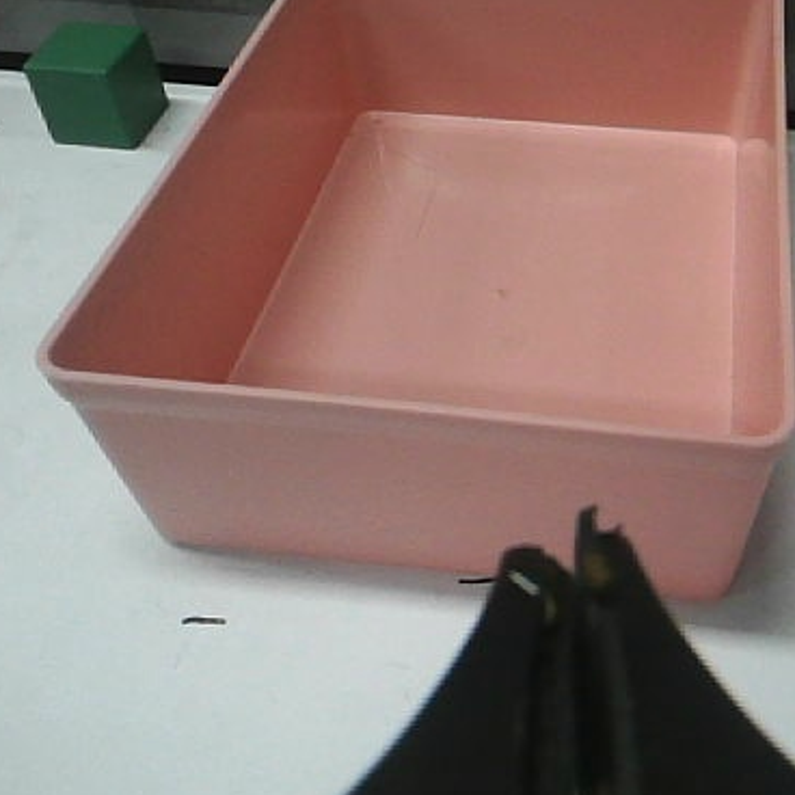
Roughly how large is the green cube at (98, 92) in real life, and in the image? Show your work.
True span ≈ 7.0 cm
Opposite edges: (75, 23), (116, 146)
Span in pixels = √((116 − 75)² + (146 − 23)²) = 130 px
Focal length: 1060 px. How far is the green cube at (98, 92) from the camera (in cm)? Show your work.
Depth = focal length × true span ÷ span in pixels = 1060 × 7.0 ÷ 130 = 57.1 cm
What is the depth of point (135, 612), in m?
0.387
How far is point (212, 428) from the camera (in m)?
0.343
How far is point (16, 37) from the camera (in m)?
0.642
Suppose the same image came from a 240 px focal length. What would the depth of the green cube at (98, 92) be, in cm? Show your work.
Depth = focal length × true span ÷ span in pixels = 240 × 7.0 ÷ 130 = 12.9 cm
